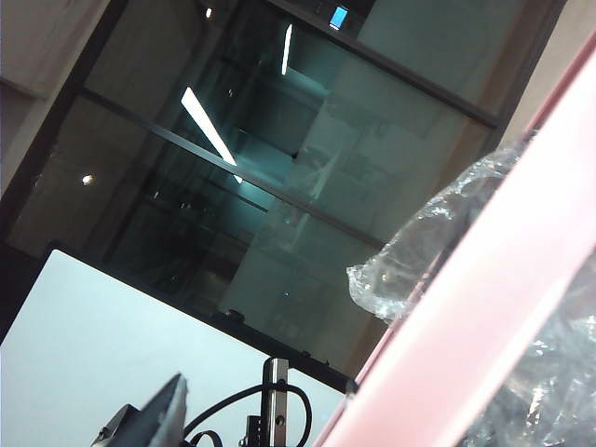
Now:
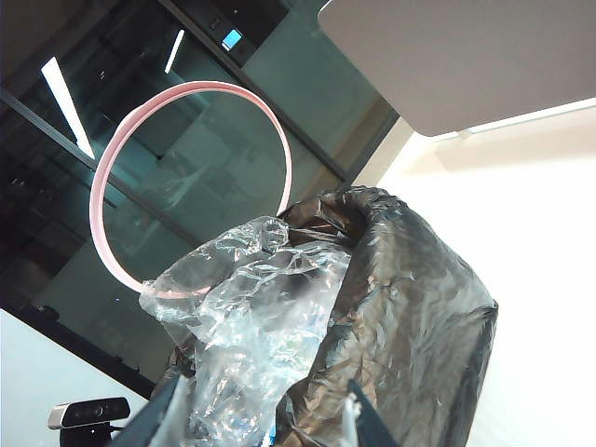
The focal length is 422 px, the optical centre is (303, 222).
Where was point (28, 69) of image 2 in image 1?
[172, 104]
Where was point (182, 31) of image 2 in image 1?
[290, 24]
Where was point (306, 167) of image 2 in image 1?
[447, 123]
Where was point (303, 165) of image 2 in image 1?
[442, 123]
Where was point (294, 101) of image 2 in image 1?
[419, 57]
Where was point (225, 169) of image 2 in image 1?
[360, 149]
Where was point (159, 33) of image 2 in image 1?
[271, 34]
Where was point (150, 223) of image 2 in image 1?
[299, 219]
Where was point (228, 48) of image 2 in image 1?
[337, 28]
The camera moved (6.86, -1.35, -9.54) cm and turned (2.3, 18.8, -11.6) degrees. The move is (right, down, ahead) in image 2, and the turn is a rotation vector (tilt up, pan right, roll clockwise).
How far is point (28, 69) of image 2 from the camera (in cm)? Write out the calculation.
Match in image 1: (172, 104)
Lens distortion: small
With the camera's turn undone = (172, 104) rotated by (-2.3, -18.8, 11.6) degrees = (32, 61)
Shift in y = 61 - 69 = -8 px, too small to triangulate
Estimated depth ~ 281.5 cm
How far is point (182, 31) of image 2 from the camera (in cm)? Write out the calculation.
Match in image 1: (290, 24)
Lens distortion: small
With the camera's turn undone = (290, 24) rotated by (-2.3, -18.8, 11.6) degrees = (189, 22)
Shift in y = 22 - 31 = -9 px, too small to triangulate
Estimated depth ~ 299.6 cm
